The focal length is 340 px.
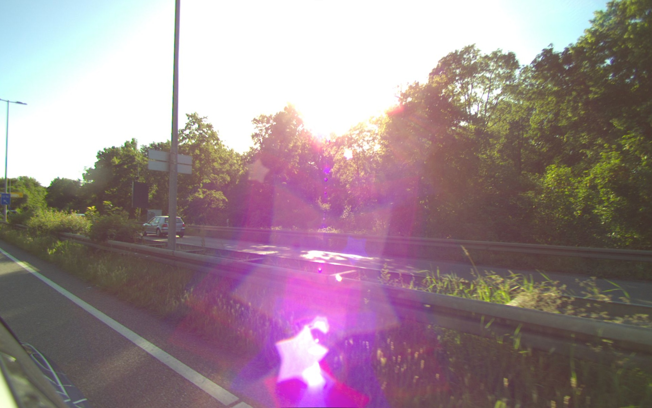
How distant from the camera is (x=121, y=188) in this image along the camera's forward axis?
4423 centimetres

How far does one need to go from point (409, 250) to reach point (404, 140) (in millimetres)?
5917

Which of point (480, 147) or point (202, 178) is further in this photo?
point (202, 178)

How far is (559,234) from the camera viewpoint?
1365cm

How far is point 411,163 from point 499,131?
24064 mm

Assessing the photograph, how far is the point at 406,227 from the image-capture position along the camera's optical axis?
1826 centimetres

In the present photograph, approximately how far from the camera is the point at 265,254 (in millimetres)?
13908

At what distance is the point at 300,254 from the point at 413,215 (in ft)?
22.7

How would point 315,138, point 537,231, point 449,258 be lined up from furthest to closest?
1. point 315,138
2. point 537,231
3. point 449,258

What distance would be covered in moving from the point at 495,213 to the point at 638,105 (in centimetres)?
995

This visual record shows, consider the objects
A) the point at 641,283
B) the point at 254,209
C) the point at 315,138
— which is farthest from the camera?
the point at 315,138

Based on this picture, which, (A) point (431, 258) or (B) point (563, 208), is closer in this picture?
(A) point (431, 258)

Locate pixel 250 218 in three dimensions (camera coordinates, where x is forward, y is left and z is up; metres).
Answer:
(28.48, 5.93, -1.30)

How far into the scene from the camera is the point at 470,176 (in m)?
16.2

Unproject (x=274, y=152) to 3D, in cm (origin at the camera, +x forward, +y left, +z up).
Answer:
(3304, 449, 477)

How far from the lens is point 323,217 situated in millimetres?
24985

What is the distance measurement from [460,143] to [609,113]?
10421 mm

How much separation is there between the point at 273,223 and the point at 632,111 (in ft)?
74.8

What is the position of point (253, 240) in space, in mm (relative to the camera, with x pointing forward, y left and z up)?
(20806, 4146, -2231)

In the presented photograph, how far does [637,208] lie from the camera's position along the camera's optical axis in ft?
39.6

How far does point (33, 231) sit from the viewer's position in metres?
14.8

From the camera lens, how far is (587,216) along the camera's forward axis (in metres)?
13.3

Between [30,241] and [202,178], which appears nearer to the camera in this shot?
[30,241]
